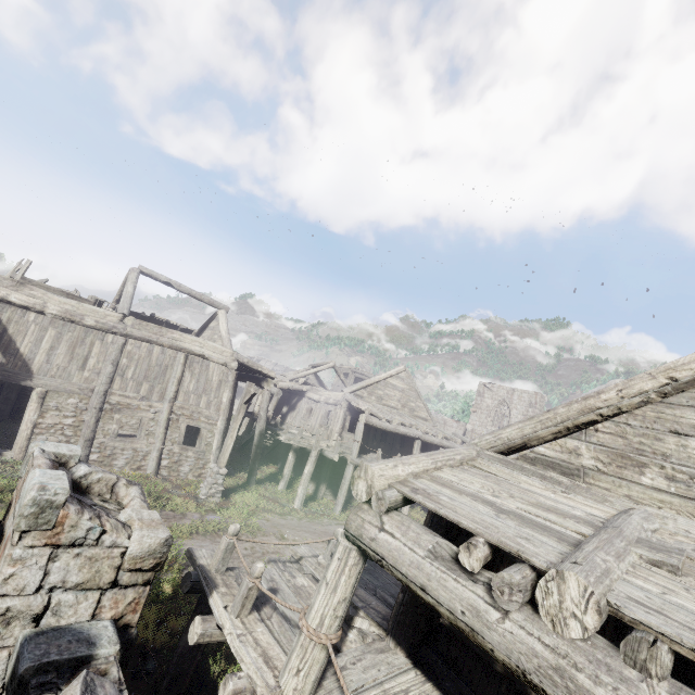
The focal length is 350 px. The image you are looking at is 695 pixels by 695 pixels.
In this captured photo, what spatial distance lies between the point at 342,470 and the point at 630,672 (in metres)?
18.8

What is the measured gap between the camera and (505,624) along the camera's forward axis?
107 inches

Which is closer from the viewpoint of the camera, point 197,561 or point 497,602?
point 497,602

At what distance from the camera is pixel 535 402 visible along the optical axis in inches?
1271

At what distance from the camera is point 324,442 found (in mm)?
19391

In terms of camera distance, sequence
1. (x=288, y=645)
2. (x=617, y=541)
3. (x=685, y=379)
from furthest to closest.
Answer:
(x=288, y=645), (x=685, y=379), (x=617, y=541)

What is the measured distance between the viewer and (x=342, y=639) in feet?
17.3

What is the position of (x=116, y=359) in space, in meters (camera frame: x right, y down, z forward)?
(-8.94, 0.48, 13.47)

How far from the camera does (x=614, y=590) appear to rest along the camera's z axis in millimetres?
2568

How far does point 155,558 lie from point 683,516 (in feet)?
19.5

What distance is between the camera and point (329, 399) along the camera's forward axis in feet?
71.1

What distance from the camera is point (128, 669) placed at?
5688mm

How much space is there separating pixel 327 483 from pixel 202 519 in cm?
896

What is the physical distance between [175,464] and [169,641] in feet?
30.4

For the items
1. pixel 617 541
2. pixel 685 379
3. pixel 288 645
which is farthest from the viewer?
pixel 288 645

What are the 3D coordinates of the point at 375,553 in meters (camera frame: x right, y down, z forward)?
(0.30, 2.21, 3.74)

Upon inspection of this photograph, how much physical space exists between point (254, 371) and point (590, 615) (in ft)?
53.9

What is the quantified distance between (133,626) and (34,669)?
1.07 metres

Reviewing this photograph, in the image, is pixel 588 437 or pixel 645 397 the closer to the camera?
pixel 645 397

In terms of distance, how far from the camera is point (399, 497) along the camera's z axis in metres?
4.02

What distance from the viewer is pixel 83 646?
3117 mm

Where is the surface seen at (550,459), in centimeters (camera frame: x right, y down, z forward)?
(299, 166, 512)

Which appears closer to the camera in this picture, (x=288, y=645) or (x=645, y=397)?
(x=645, y=397)
